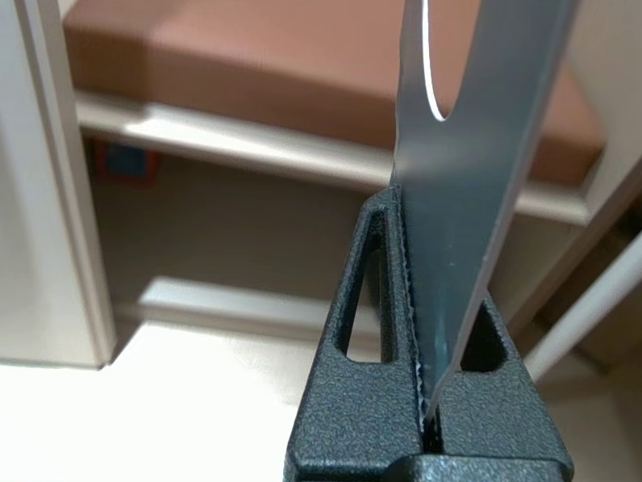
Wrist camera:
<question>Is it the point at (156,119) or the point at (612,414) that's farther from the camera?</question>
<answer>The point at (612,414)</answer>
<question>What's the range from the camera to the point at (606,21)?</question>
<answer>72.5 cm</answer>
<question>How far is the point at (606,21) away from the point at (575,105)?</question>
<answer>14.0 cm</answer>
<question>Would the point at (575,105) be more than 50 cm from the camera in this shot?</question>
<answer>Yes</answer>
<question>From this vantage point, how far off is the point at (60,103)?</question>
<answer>52.0 cm</answer>
